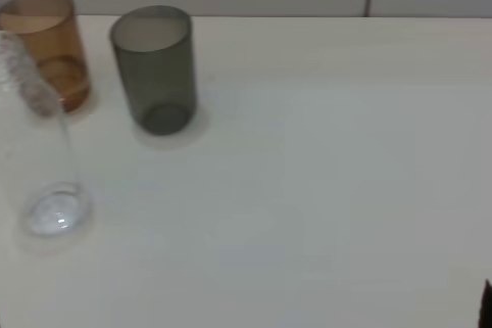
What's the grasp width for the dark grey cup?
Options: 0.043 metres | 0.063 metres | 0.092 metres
0.063 metres
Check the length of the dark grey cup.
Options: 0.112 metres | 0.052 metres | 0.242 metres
0.112 metres
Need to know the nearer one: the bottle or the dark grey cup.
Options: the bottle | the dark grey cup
the bottle
